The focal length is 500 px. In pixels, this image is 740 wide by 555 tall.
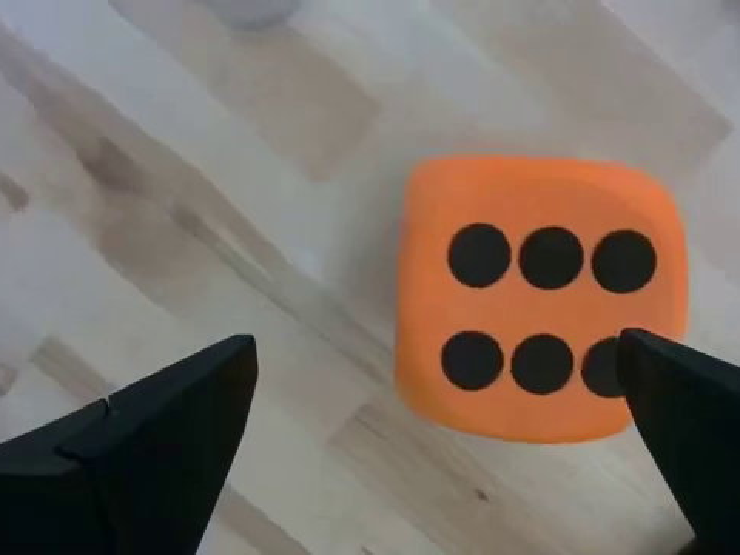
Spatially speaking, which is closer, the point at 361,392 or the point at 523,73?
the point at 523,73

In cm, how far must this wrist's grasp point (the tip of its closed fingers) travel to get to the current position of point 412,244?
3.8

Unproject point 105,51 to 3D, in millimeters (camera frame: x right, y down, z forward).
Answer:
(-112, -96, 219)

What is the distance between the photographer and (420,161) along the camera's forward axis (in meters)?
0.208

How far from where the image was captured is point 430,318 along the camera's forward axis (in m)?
0.134

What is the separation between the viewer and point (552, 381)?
0.131 metres

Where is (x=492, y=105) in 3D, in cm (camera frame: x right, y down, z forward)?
(5.0, -7.0, 20.1)

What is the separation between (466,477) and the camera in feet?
0.729

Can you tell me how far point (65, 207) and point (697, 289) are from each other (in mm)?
275

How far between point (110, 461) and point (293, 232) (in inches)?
6.31

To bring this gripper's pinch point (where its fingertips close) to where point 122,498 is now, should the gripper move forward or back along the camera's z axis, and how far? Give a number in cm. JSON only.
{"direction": "back", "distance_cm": 4.2}

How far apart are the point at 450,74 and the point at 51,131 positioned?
0.175m

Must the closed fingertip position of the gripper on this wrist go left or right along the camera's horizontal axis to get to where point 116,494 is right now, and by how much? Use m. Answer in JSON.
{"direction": "left", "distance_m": 0.049}

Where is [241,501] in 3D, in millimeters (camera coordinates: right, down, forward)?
(-59, 104, 237)

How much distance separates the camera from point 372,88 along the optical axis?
8.14 inches

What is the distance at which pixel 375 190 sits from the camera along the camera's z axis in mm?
212

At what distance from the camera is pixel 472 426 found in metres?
0.138

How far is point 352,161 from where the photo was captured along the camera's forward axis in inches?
8.33

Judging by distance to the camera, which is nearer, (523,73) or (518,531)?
(523,73)

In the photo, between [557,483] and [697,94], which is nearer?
[697,94]

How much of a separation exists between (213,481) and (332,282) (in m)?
0.134

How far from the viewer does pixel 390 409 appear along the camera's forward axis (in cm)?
22.3

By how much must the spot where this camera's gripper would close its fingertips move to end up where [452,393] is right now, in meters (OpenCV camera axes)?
(0.005, 0.014, 0.028)

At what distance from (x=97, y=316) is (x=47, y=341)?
2.8 centimetres

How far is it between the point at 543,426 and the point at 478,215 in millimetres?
60
